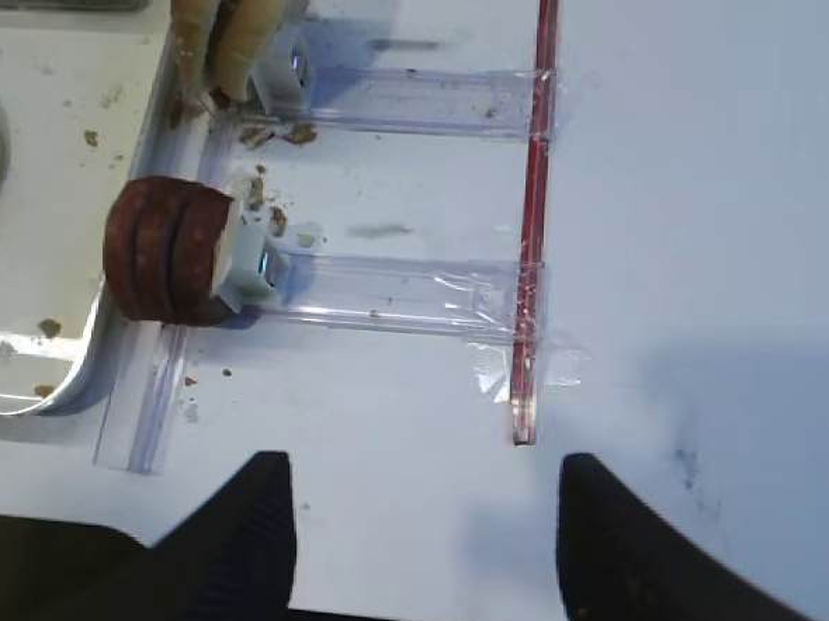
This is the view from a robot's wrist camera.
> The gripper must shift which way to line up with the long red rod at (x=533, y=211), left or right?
right
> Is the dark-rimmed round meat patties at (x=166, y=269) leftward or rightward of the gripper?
left
